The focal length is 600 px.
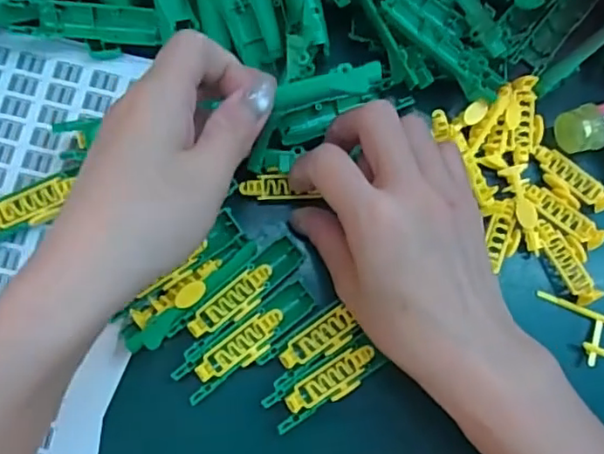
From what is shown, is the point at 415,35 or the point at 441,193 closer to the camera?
the point at 441,193

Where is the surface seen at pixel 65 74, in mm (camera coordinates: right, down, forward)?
(-128, -82, 325)

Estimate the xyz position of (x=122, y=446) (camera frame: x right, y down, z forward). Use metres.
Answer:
(-0.087, 0.107, 0.294)

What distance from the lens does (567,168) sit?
0.331m

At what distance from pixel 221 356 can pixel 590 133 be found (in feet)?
0.742

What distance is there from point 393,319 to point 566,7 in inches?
8.82

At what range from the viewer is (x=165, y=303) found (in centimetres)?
29.1

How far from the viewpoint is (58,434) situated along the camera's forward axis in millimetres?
289

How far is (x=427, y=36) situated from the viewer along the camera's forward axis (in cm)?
32.2

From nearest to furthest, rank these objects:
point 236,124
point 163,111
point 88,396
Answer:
point 163,111 → point 236,124 → point 88,396

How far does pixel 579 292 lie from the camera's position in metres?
0.317

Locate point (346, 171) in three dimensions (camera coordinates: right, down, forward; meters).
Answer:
(0.020, -0.024, 0.262)

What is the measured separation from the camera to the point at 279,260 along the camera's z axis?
0.309 m

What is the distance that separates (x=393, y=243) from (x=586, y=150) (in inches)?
6.17

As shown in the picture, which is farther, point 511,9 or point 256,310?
point 511,9

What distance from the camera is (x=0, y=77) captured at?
32.1 cm

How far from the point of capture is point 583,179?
32.8 cm

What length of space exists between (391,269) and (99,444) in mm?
167

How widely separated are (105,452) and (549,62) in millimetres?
313

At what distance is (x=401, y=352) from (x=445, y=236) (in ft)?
0.174

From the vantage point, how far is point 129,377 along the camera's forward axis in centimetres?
29.9

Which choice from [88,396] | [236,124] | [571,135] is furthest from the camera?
[571,135]

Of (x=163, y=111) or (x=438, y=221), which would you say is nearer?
(x=163, y=111)
